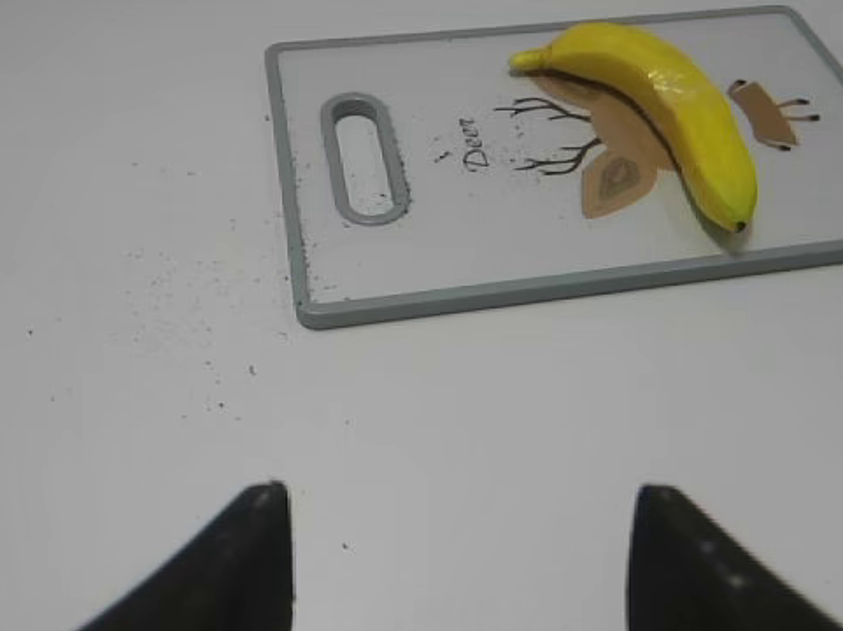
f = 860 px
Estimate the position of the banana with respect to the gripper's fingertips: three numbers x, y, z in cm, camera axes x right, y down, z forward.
[9.9, -18.3, 37.4]
